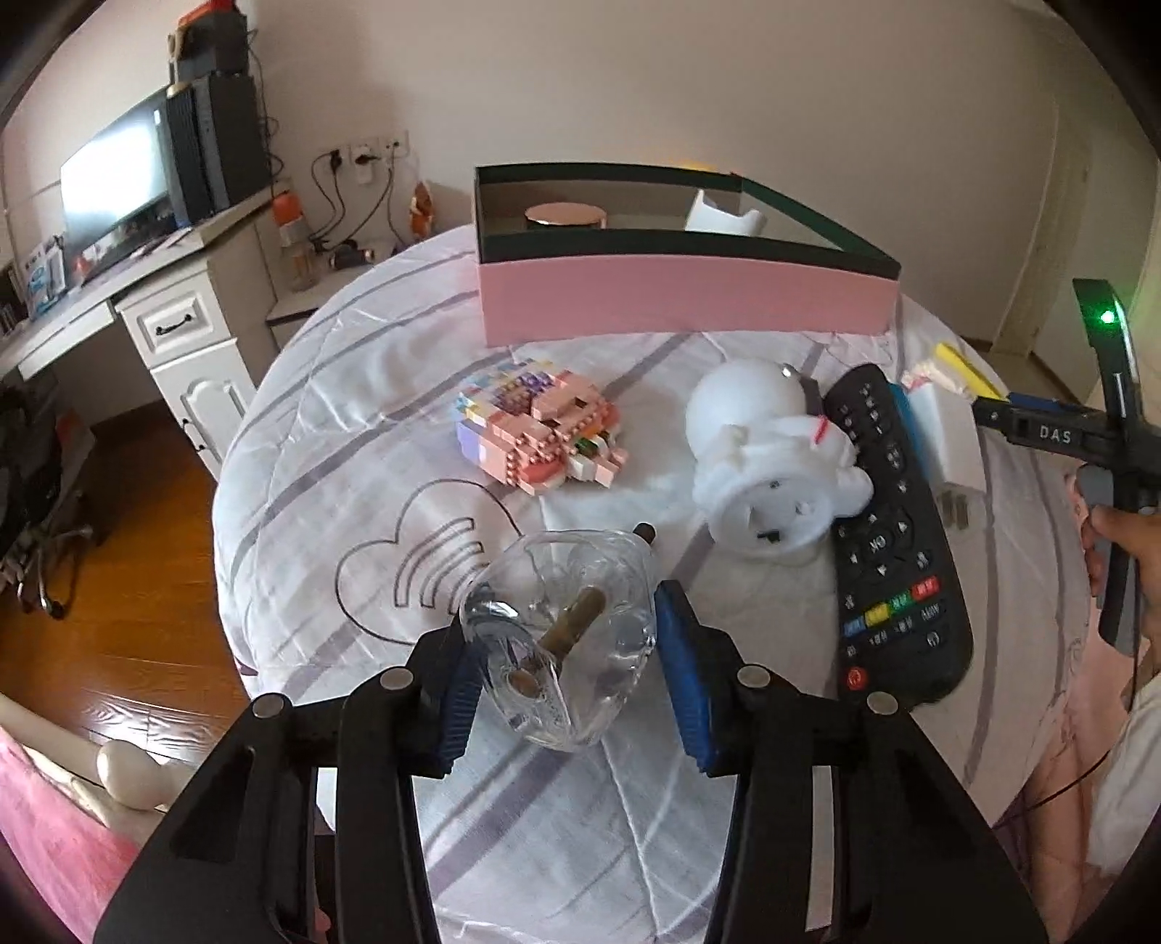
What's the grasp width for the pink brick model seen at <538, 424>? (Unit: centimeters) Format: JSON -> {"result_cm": 6.0}
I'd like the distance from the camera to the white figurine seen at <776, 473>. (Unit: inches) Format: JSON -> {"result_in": 4.3}
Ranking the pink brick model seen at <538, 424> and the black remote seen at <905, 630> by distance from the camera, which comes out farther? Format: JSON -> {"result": "pink brick model"}
